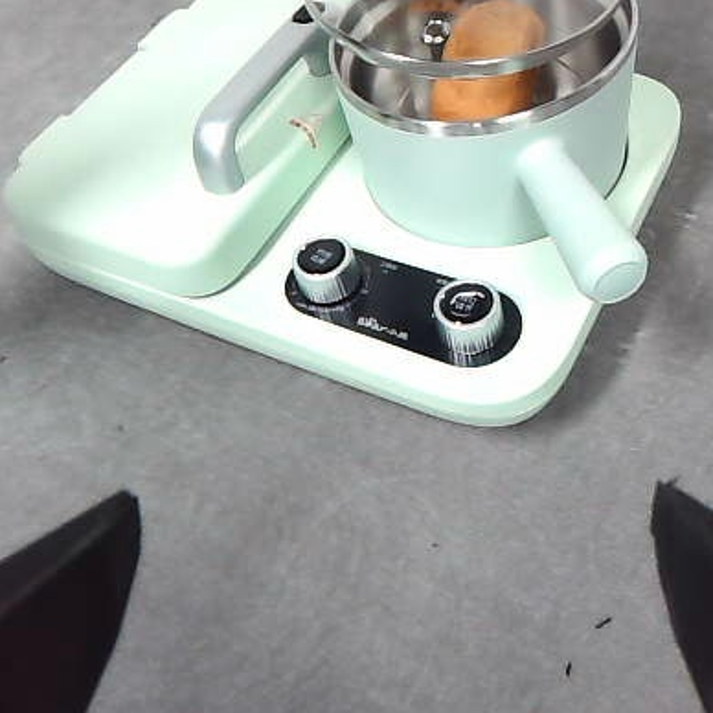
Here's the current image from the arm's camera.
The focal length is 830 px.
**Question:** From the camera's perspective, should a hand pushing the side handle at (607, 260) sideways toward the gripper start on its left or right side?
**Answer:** Right.

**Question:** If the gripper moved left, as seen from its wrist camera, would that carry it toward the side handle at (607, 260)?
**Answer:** No.

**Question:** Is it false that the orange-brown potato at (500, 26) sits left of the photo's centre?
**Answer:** Yes.

